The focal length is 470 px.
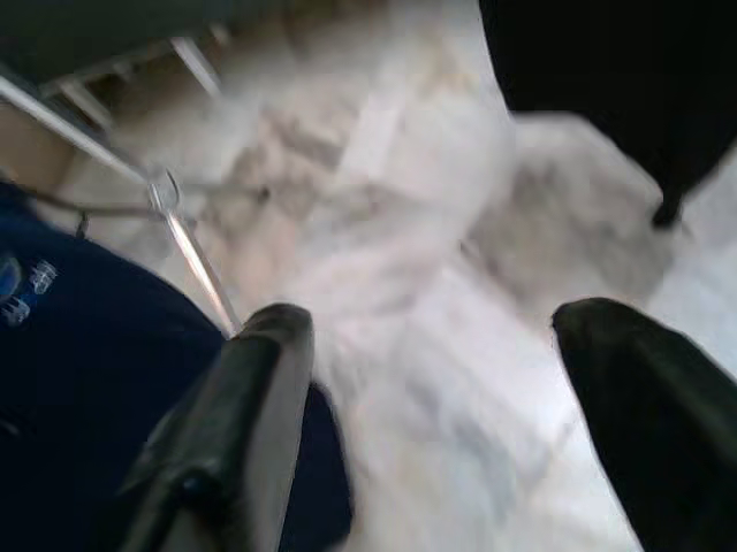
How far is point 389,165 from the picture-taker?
3.173 feet

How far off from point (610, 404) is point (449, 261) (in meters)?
0.757

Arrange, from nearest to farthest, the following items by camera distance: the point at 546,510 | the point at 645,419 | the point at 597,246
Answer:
the point at 645,419, the point at 546,510, the point at 597,246

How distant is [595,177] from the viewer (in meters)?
0.822

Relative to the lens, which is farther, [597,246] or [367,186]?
[367,186]

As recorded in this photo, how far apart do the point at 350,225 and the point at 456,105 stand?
354 mm

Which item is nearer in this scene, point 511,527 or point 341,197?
point 511,527

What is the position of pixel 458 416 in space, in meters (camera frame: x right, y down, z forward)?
(0.136, 0.220, 0.695)

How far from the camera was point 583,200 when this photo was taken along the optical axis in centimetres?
81.1

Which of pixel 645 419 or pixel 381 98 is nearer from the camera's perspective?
pixel 645 419

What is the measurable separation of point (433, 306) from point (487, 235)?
0.165 metres

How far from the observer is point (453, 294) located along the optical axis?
0.797 metres

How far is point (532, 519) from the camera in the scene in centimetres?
60.2

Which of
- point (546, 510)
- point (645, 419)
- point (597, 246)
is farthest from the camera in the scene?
point (597, 246)

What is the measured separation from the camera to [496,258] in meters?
0.806

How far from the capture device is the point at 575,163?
0.844 meters

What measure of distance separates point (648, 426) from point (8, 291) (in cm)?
31.9

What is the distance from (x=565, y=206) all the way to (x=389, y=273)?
0.334 metres

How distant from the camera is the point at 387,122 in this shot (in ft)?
3.378

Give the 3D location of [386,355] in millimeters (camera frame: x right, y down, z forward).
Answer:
(30, 144, 781)

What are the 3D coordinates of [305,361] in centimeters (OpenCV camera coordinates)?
(-1.2, 1.8, 9.1)

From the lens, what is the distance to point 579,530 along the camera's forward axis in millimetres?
578

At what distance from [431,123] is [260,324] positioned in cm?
97.3
